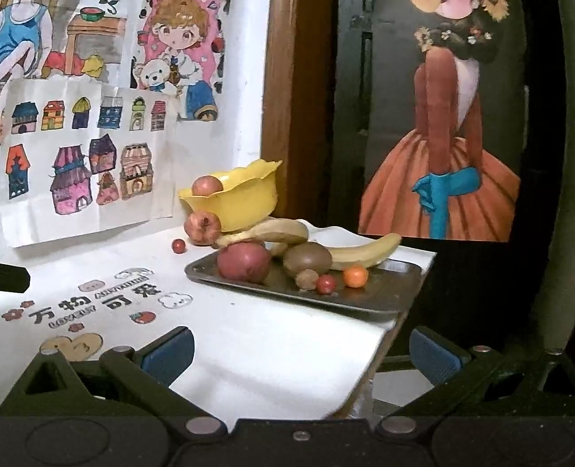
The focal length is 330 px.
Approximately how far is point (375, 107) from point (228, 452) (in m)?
1.008

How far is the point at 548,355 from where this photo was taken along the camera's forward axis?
69 mm

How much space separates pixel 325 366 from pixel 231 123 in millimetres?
681

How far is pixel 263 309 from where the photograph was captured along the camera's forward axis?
1.230 feet

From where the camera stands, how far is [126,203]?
22.66 inches

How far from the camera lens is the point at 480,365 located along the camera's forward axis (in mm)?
74

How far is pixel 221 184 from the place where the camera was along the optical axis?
2.325 feet

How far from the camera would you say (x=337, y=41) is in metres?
0.873

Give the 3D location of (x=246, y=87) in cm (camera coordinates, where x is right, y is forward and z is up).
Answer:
(-10.8, 79.9, 37.6)

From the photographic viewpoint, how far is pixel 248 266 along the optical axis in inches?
16.07

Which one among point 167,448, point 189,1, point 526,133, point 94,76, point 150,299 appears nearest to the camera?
point 167,448

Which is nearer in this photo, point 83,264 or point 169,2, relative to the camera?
point 83,264

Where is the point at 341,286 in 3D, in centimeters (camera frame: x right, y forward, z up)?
(7.0, 42.4, -6.8)

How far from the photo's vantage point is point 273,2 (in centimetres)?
70.5

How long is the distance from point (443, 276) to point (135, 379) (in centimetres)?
116.6

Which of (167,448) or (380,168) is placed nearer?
(167,448)

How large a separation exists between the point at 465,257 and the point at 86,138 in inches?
45.32

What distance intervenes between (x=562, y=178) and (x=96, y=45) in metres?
1.727

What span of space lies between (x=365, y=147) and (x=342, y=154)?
7.2 centimetres

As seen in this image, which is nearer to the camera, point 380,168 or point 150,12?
point 150,12

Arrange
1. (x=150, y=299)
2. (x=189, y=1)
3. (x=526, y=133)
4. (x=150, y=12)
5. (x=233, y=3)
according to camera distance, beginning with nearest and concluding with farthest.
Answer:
(x=150, y=299) → (x=150, y=12) → (x=189, y=1) → (x=233, y=3) → (x=526, y=133)

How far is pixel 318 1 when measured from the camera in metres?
0.773

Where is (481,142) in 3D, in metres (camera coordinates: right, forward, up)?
(0.640, 0.944, 0.310)
